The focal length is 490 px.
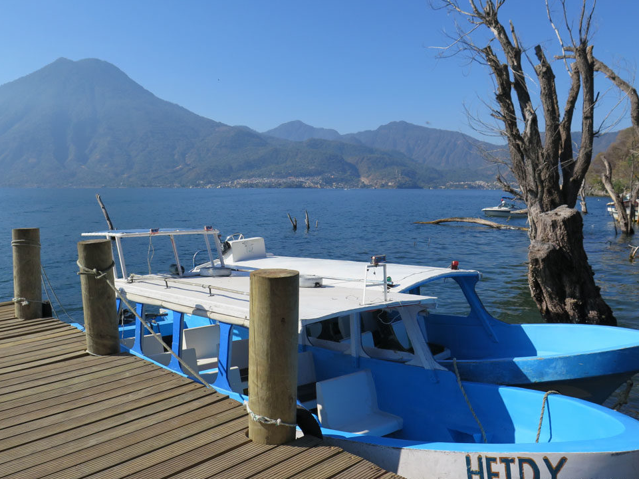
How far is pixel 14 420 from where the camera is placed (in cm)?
521

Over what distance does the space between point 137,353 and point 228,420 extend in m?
3.07

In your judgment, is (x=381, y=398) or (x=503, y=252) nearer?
(x=381, y=398)

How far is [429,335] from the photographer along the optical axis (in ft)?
33.6

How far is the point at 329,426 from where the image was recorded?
21.5ft

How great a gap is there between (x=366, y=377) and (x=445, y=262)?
22596mm

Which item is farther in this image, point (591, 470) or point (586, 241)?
point (586, 241)

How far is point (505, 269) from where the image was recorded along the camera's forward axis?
2629 centimetres

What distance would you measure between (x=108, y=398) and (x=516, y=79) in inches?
533

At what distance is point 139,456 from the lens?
4.48 metres

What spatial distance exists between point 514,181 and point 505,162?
11.4 feet

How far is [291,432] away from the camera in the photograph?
481 cm

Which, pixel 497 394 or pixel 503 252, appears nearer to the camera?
pixel 497 394

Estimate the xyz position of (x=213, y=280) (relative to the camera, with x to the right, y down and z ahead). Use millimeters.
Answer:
(-2081, 809, 9565)

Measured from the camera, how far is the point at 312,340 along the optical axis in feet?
27.4

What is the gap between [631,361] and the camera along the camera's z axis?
7.79 meters

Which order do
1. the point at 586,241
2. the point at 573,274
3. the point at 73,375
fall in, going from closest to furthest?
the point at 73,375, the point at 573,274, the point at 586,241

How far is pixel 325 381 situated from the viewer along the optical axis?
6.62m

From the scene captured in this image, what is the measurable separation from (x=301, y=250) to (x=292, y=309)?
3398cm

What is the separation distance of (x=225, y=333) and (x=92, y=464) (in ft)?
9.54

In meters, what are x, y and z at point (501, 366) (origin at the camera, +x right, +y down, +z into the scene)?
(2.97, 2.07, 7.97)

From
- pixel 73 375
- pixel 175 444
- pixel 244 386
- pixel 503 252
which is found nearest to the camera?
pixel 175 444

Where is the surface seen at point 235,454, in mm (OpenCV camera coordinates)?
(-781, 2003, 4548)
